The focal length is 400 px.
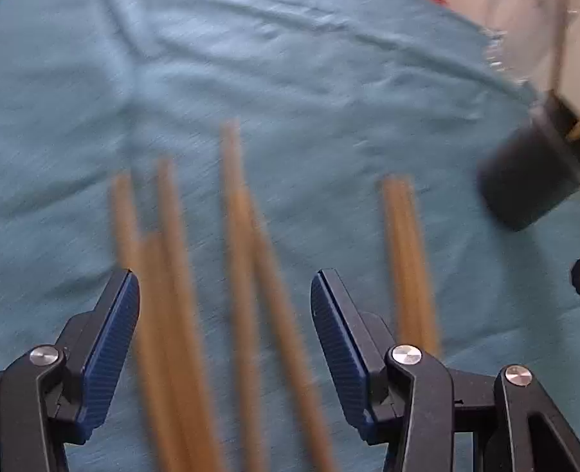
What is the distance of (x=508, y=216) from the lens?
300mm

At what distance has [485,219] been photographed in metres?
0.304

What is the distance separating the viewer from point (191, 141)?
0.221 metres

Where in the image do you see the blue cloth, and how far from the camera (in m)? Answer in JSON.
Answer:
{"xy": [166, 35], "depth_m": 0.253}

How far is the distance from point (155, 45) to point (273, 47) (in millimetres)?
98

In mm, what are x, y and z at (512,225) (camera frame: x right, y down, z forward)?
(195, -2, 306)

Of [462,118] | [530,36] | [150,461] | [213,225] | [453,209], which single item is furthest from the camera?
[530,36]

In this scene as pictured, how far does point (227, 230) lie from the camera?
0.205 m

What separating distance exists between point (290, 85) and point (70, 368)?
0.256 metres

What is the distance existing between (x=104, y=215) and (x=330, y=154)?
15.2 cm

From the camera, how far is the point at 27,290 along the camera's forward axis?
0.149 metres

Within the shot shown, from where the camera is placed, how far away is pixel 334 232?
234 millimetres

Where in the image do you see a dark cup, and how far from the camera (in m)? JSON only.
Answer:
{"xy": [533, 177], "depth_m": 0.267}

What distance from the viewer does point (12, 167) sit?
167mm

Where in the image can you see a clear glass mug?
(519, 24)

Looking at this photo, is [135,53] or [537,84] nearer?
[135,53]

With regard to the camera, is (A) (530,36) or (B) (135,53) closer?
(B) (135,53)

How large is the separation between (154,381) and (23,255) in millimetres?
84

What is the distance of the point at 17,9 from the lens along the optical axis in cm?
20.9

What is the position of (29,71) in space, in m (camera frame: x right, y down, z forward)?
(-0.162, -0.100, 0.193)
